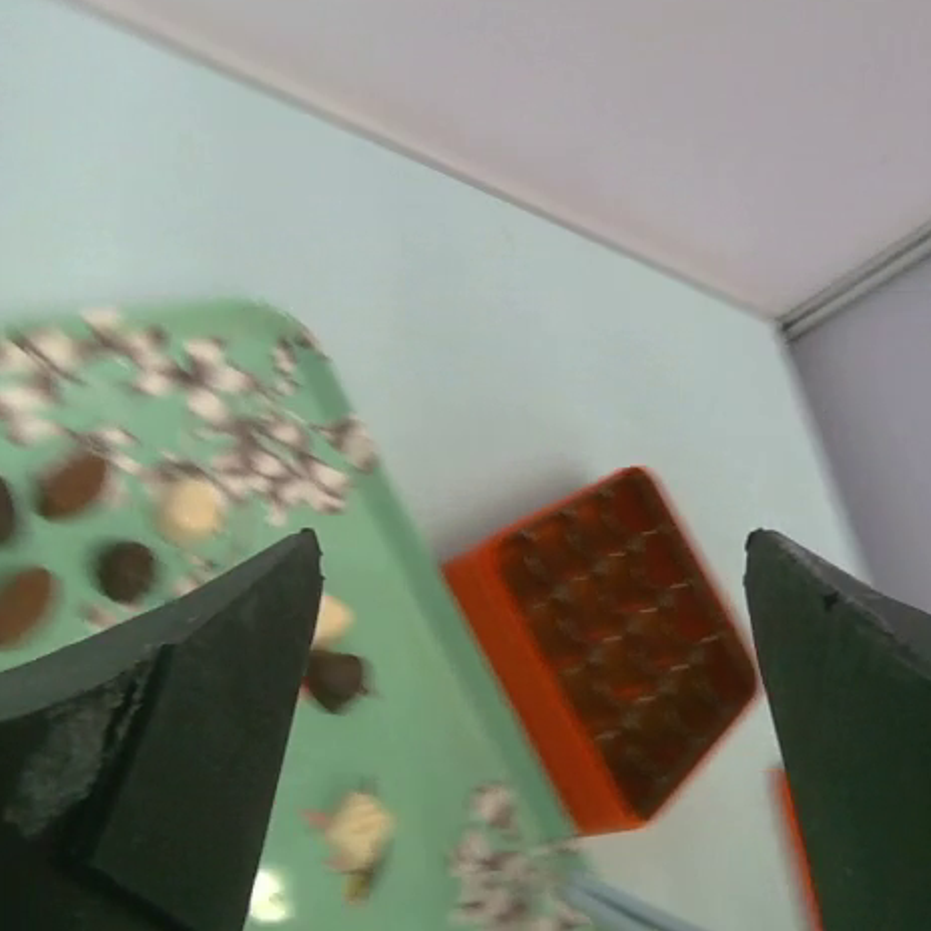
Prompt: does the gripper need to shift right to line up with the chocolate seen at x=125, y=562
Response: No

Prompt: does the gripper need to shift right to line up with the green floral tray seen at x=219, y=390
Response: No

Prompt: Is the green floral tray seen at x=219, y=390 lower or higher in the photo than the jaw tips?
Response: The green floral tray seen at x=219, y=390 is higher in the photo.

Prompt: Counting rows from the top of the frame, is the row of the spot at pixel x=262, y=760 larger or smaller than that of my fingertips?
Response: The row number is larger for the spot at pixel x=262, y=760.

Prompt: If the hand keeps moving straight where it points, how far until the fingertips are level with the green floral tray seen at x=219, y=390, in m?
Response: Roughly 0.226 metres ahead of the tips.

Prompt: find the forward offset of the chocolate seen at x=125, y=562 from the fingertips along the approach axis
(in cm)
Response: Estimated 10.7 centimetres.

